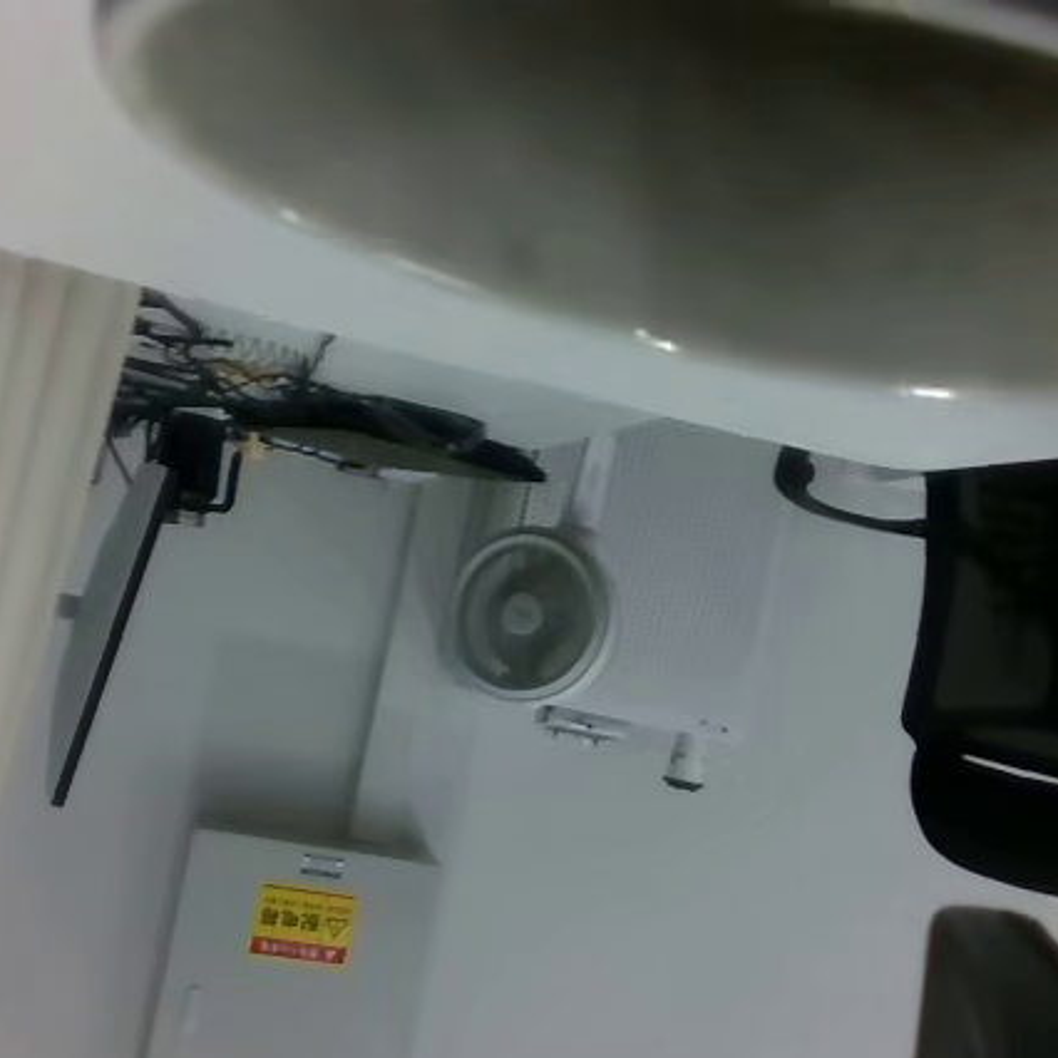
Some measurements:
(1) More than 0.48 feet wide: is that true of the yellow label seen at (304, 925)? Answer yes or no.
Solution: yes
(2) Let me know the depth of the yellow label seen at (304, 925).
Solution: approximately 9.9 feet
